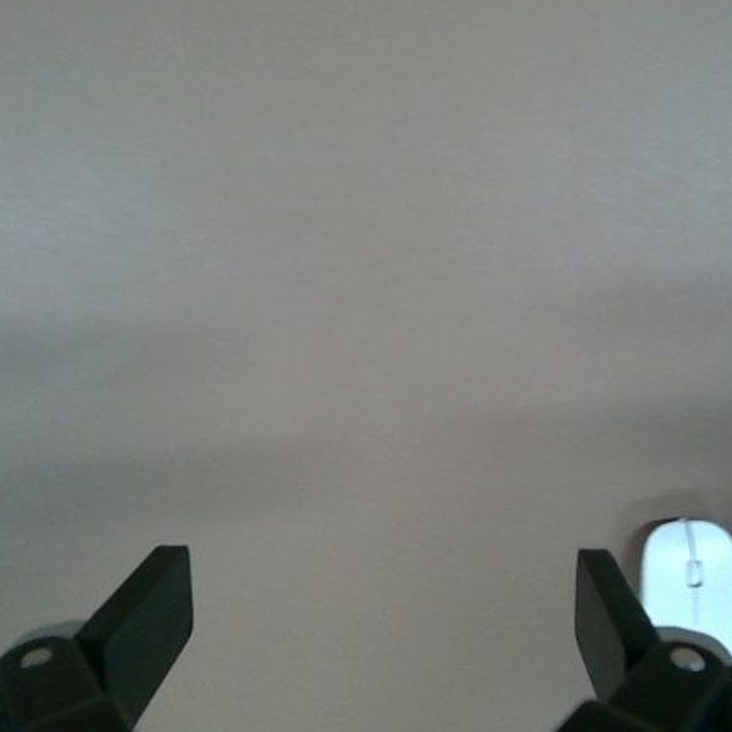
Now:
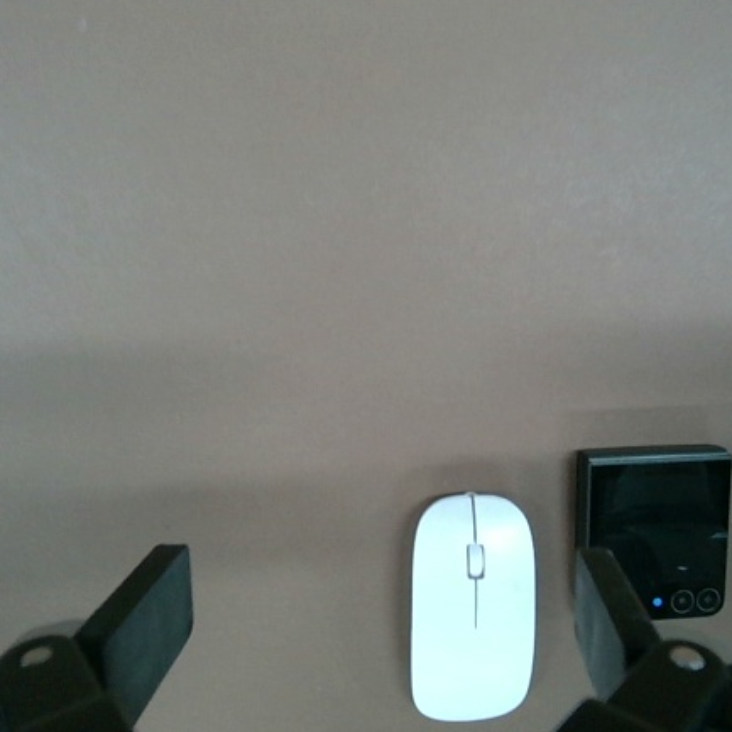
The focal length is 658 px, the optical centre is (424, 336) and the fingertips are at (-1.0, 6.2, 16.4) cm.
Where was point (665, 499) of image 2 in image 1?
out of view
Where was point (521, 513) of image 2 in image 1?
[727, 535]
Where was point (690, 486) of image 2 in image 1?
out of view
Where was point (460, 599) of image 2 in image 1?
[683, 603]
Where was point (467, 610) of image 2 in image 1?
[688, 612]
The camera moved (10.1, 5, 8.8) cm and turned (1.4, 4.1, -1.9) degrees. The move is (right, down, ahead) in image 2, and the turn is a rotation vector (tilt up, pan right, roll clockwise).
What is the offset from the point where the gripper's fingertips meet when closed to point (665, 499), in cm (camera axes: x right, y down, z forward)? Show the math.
In image 1: out of view, so can't triangulate
Estimated depth ≈ 30.9 cm
Right of the camera = (x − centre x) × depth ÷ focal length = (665 − 424) × 30.9 ÷ 658 = 11.3 cm
Down from the camera = (y − centre y) × depth ÷ focal length = (499 − 336) × 30.9 ÷ 658 = 7.7 cm
Offset = (right, down, depth) − fingertips = (11.3, 7.7, 30.9) − (-1.0, 6.2, 16.4) = (12.3, 1.5, 14.5) cm
Is that point where the fingertips would close? no
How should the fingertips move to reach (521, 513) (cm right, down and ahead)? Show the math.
In image 1: (727, 535)
Lens distortion: small
Without the rotation = (727, 535) rotated by (-1.4, -4.1, 1.9) degrees = (667, 556)
Parallax in x = 667 − 521 = 146 px
Pixels from centre = 667 − 424 = 243 px
Depth = (focal length × move right − pixels from centre × move ahead) ÷ parallax = (658 × 10.1 − 243 × 8.8) ÷ 146 = (6645.8 − 2138.4) ÷ 146 = 4507.4 ÷ 146 = 30.9 cm
Right of the camera = (x − centre x) × depth ÷ focal length = (521 − 424) × 30.9 ÷ 658 = 4.6 cm
Down from the camera = (y − centre y) × depth ÷ focal length = (513 − 336) × 30.9 ÷ 658 = 8.3 cm
Offset = (right, down, depth) − fingertips = (4.6, 8.3, 30.9) − (-1.0, 6.2, 16.4) = (5.6, 2.1, 14.5) cm
Is that point where the fingertips would close? no
